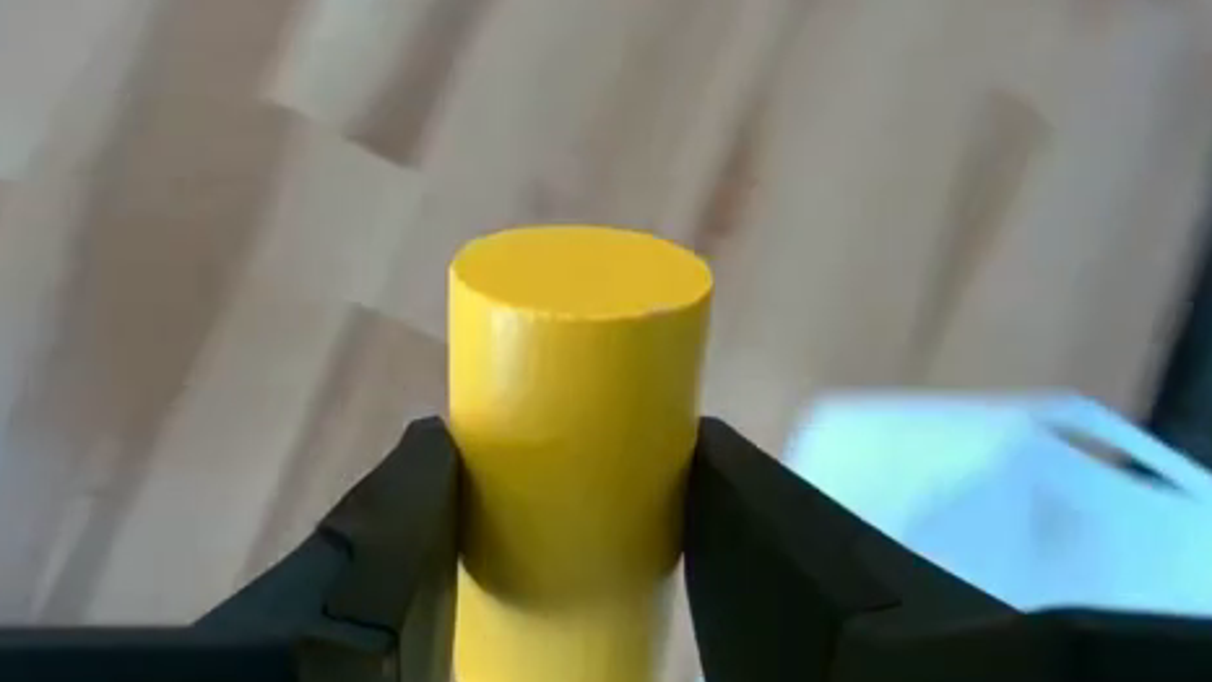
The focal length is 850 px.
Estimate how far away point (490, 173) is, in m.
0.25
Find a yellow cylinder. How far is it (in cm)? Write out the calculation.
Location: (581, 300)
Edges: (466, 489), (680, 489)
Size in pixels = 680 - 466 = 214 px
Real size ≈ 2.3 cm
Distance from the camera = focal length · real size / size in pixels = 850 · 2.3 / 214 = 9.1 cm
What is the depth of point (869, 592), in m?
0.07
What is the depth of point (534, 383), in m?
0.09
